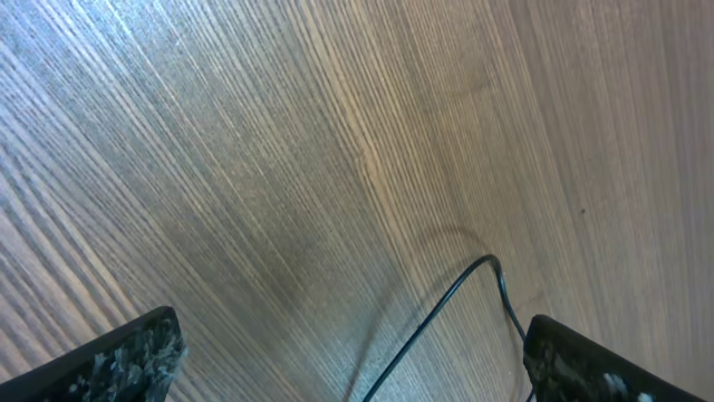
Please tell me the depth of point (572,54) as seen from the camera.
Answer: 245 millimeters
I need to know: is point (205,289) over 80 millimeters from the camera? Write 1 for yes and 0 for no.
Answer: 1
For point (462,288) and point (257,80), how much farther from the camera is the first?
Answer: 78 millimeters
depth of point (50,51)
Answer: 132 millimeters
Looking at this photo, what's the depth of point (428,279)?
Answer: 227 millimeters
